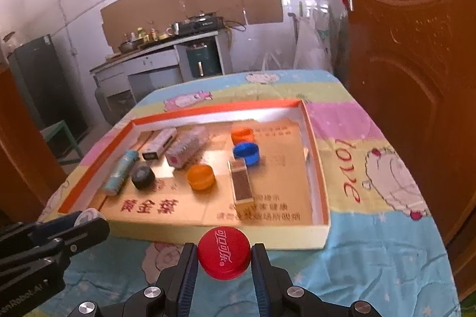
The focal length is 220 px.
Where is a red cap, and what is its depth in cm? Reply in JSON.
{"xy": [225, 248], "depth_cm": 11.7}
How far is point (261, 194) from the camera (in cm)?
22.2
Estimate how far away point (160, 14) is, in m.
1.56
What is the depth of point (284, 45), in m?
1.62
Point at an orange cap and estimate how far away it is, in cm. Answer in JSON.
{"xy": [243, 134], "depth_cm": 29.6}
